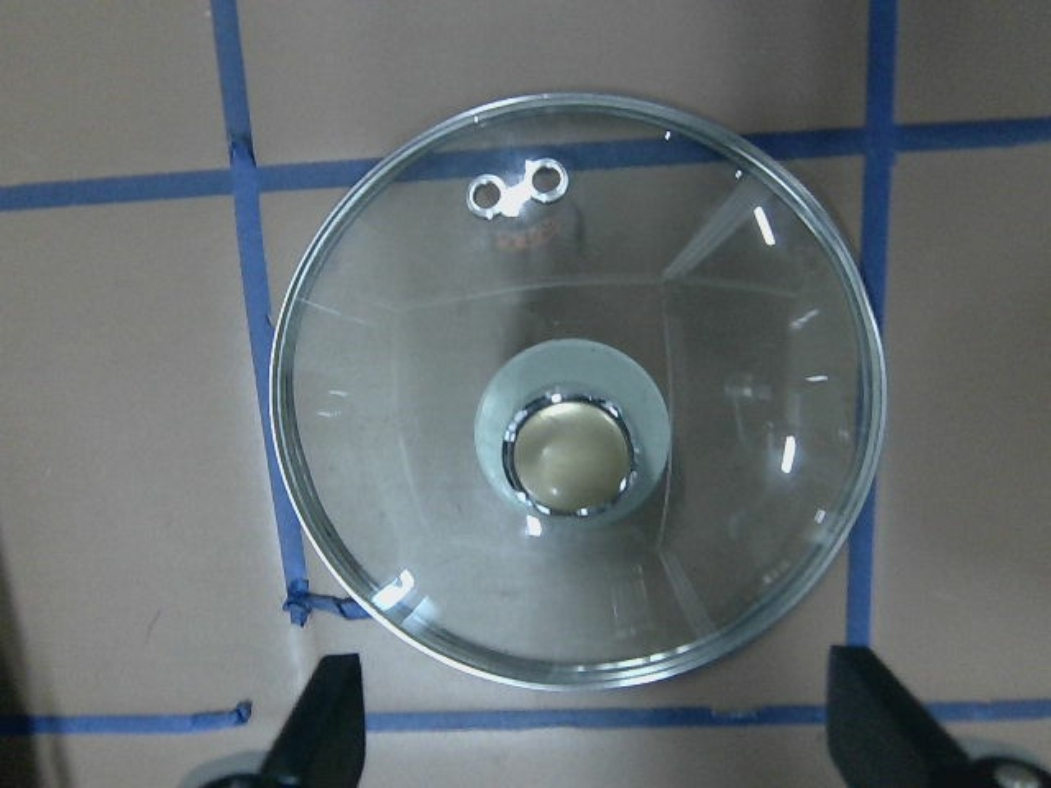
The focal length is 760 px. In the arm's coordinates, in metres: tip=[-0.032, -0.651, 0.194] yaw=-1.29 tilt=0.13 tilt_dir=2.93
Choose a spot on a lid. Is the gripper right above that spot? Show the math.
Lid: pixel (629, 345)
Going straight down, the gripper lands at: (582, 435)
Gap right in the image ≈ 0.020 m
Gap up in the image ≈ 0.042 m
Image right, in the arm's axes = (cos(yaw), sin(yaw)) = (cos(-1.29), sin(-1.29)) = (0.277, -0.961)
Image up, in the arm's axes = (-sin(yaw), cos(yaw)) = (0.961, 0.277)
Move = gap right × image right + gap up × image up = 0.020 × (0.277, -0.961) + 0.042 × (0.961, 0.277) = (0.046, -0.008) m
Target = tip + move = (-0.032, -0.651) + (0.046, -0.008) = (0.014, -0.659) m
Length of the move = √(0.046² + (-0.008)²) = 0.047 m
Lined up (within 0.02 m)? 0.047 ≥ 0.02, so no
